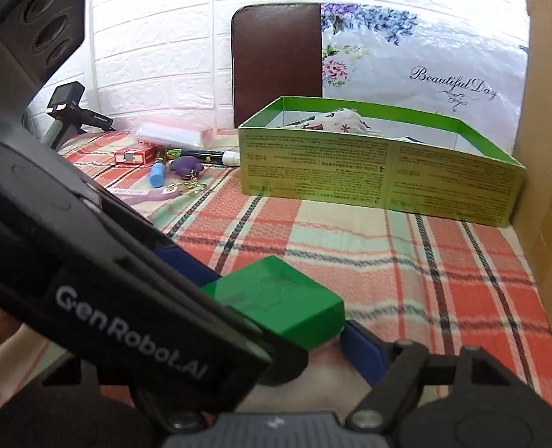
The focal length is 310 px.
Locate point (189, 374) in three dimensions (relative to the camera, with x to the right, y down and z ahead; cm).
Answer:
(-2.1, 3.5, 6.5)

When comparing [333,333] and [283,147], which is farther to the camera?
[283,147]

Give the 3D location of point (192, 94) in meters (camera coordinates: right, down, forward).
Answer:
(-0.170, -0.271, 0.582)

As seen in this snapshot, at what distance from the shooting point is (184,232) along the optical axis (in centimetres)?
23.6

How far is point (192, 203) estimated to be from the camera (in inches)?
10.95

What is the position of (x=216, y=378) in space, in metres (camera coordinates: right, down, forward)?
(-0.015, 0.038, 0.069)

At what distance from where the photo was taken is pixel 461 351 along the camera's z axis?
81mm

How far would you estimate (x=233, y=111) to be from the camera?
0.581 meters

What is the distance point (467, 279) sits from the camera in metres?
0.184

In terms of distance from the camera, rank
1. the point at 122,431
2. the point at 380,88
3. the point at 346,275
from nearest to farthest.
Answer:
the point at 122,431
the point at 346,275
the point at 380,88

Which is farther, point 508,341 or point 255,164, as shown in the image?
point 255,164

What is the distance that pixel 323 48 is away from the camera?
46.4cm

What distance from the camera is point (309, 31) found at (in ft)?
1.506

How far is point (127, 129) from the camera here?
0.649 m

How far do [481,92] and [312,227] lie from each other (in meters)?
0.450

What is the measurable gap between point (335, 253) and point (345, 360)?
0.091m

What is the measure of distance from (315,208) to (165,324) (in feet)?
0.724

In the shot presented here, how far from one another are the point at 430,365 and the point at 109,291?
0.301 feet

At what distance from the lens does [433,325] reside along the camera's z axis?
0.150 metres

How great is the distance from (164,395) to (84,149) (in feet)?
1.843

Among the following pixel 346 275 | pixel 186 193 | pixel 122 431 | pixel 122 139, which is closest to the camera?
pixel 122 431

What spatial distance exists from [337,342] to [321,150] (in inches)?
6.65

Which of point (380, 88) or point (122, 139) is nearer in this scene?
point (380, 88)
